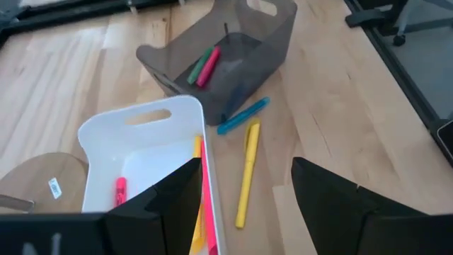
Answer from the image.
If you extend the line from the short red marker @ column 121, row 191 through the green marker @ column 199, row 65 beyond the green marker @ column 199, row 65, does it keep heading right or left horizontally?
A. right
B. left
A
Would the white tray @ column 141, row 127 be left of centre in a horizontally flipped copy of this image?
A. no
B. yes
A
To stop the short red marker @ column 121, row 191 from being pushed sideways into the green marker @ column 199, row 65, which side of the short red marker @ column 121, row 191 should a stopper go on, right or left, as the camera sees it?
A. left
B. right
B
